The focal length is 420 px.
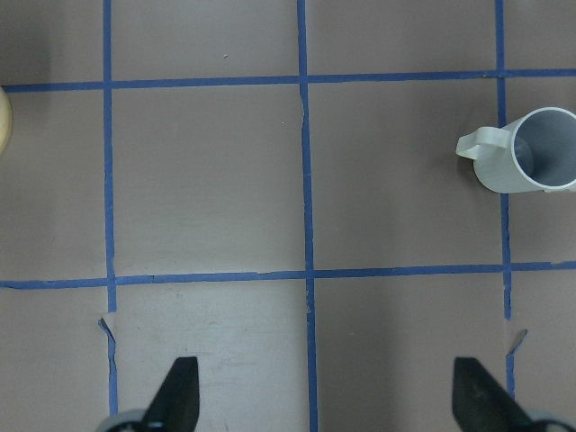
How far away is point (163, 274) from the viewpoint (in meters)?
0.507

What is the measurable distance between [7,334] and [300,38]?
50.7 cm

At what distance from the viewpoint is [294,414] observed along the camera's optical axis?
1.655 feet

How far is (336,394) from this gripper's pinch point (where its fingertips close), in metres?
0.381

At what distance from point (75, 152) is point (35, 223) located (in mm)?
99

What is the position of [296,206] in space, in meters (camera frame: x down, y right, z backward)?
(-0.014, 0.008, -0.509)

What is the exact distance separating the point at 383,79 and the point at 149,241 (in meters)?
0.348

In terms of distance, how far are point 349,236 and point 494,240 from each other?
0.177 metres

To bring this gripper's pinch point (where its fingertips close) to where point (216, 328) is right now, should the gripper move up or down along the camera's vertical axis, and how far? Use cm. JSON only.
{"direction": "down", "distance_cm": 7.7}

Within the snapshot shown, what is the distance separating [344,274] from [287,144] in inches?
6.79

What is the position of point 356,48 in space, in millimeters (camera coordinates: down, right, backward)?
(-209, 82, -513)

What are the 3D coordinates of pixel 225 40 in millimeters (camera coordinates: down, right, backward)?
(-217, -80, -513)

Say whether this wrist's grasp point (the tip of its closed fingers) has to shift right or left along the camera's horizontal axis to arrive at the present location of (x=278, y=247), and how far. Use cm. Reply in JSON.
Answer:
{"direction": "left", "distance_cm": 2.7}

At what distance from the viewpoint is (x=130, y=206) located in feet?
1.666

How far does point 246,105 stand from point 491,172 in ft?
0.970

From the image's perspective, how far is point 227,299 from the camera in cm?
50.6

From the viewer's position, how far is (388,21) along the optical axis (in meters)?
0.514

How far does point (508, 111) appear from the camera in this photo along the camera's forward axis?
51.3 centimetres

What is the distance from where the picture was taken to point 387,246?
50.9cm

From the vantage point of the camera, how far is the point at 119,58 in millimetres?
511

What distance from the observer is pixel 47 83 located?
51.0 centimetres

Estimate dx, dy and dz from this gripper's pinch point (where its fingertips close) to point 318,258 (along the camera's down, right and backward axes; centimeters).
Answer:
(-0.7, 2.1, -34.8)
